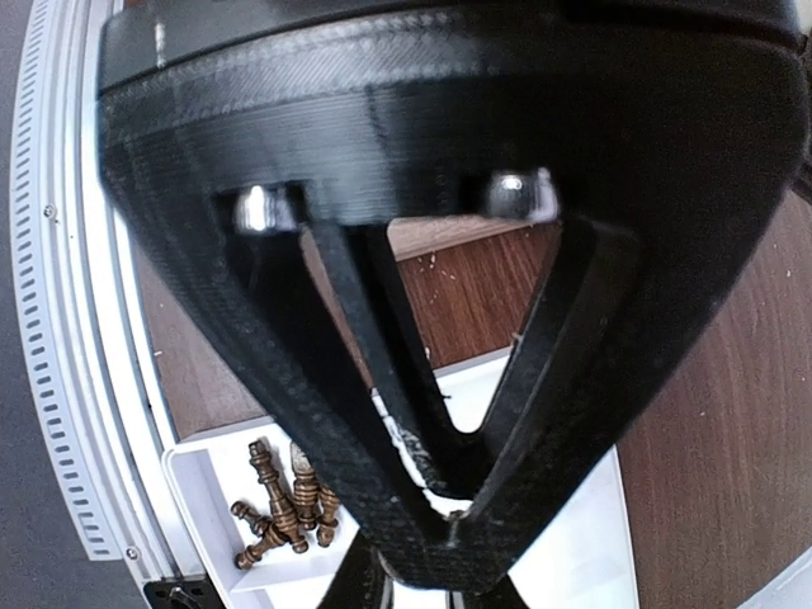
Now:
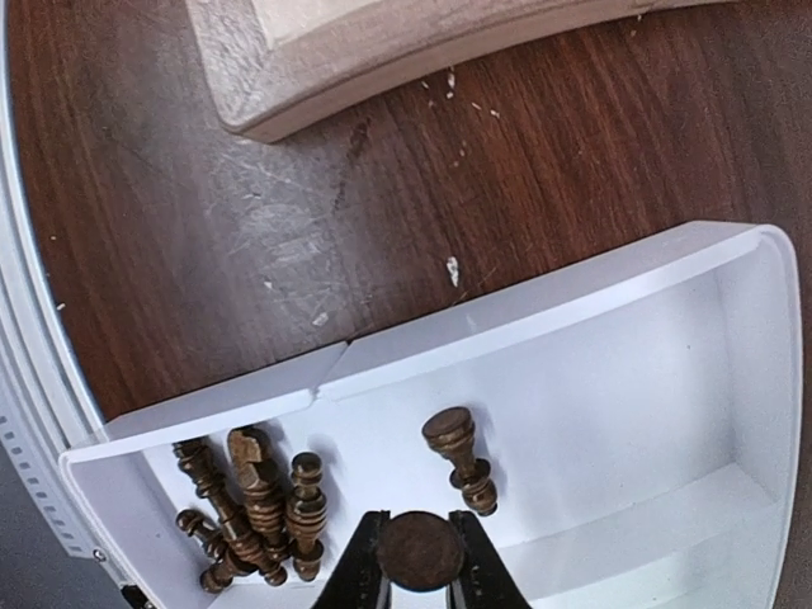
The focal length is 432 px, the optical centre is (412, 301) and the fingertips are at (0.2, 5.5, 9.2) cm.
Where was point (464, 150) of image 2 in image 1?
[436, 295]
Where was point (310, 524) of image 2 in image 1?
[337, 497]
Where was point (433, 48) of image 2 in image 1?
[429, 247]
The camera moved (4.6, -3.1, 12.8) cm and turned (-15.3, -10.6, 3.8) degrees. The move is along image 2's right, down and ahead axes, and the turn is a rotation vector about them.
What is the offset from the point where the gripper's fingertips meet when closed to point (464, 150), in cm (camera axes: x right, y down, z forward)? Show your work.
In image 1: (436, 295)
Lens distortion: small
Without the rotation = (436, 295) rotated by (15.3, 10.6, -3.8) degrees = (517, 170)
Shift in x = 517 - 464 = 53 px
Pixels from centre = 517 - 412 = 105 px
Depth = (focal length · move right - pixels from centre · move ahead) / shift = (432 · 4.6 - 105 · 12.8) / 53 = (1987.2 - 1344) / 53 = 643.2 / 53 = 12.1 cm
Right of the camera ≈ 1.6 cm
Down from the camera ≈ -4.4 cm
Offset = (right, down, depth) - fingertips = (1.6, -4.4, 12.1) - (0.2, 5.5, 9.2) = (1.4, -9.9, 2.9) cm
If I closed now, would that point be between the fingertips? no
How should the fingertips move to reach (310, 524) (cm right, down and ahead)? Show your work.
In image 1: (337, 497)
Lens distortion: noticeable, but triangulation still works here
Without the rotation = (337, 497) rotated by (15.3, 10.6, -3.8) degrees = (429, 370)
Shift in y = 370 - 524 = -154 px
Pixels from centre = 370 - 301 = 69 px
Depth = (focal length · move down - pixels from centre · move ahead) / shift = (432 · (-3.1) - 69 · 12.8) / (-154) = (-1339.2 - 883.2) / (-154) = -2222.4 / (-154) = 14.4 cm
Right of the camera ≈ -3.8 cm
Down from the camera ≈ 8.4 cm
Offset = (right, down, depth) - fingertips = (-3.8, 8.4, 14.4) - (0.2, 5.5, 9.2) = (-4.0, 2.9, 5.2) cm
If I closed now, would that point be between the fingertips? no
